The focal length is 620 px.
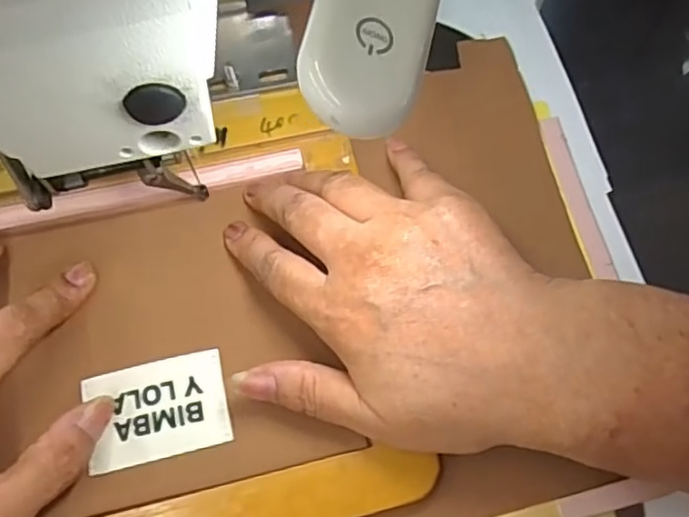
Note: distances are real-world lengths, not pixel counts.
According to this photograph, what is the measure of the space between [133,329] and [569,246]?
0.210m

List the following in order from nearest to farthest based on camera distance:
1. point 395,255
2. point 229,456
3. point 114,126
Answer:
point 114,126 → point 395,255 → point 229,456

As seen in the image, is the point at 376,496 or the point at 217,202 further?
the point at 217,202

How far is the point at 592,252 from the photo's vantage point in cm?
29.2

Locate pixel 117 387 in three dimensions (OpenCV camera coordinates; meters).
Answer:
(-0.097, 0.056, 0.275)

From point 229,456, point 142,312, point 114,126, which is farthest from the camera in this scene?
point 142,312

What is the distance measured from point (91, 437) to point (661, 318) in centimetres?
22.2

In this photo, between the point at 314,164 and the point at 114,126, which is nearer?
the point at 114,126

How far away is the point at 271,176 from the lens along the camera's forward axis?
0.310 m

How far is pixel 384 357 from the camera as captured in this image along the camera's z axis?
230 millimetres

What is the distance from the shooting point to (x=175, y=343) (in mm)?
286

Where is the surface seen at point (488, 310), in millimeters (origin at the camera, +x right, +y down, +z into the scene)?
(52, 19, 221)

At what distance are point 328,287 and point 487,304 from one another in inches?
2.50

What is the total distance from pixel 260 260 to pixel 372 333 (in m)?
0.065

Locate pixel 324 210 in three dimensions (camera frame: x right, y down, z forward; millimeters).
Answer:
(-8, -20, 260)

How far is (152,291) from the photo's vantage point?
0.296 metres

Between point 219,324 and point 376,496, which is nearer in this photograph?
point 376,496

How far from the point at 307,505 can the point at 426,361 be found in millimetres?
81

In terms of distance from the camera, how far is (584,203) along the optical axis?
0.996ft

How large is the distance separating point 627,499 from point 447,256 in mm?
129

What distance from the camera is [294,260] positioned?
0.862 feet

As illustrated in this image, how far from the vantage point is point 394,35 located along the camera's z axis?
0.147 metres

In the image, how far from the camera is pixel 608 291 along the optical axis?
21.5 centimetres
